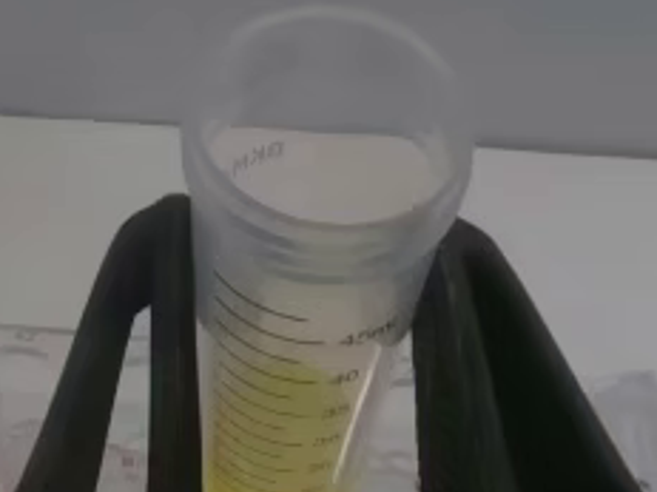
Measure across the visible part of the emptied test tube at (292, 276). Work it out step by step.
Real span ~ 2.9 cm
Edge pixels: (193, 239), (411, 322)
Span in pixels = sqrt((411 - 193)**2 + (322 - 239)**2) = 233 px
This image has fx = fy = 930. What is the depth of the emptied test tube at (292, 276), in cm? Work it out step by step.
Depth = focal length * real span / span in pixels = 930 * 2.9 / 233 = 11.6 cm
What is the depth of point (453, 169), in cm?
10.8
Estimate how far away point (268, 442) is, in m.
0.135
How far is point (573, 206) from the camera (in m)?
0.398
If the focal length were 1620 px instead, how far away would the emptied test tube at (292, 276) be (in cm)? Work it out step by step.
Depth = focal length * real span / span in pixels = 1620 * 2.9 / 233 = 20.2 cm
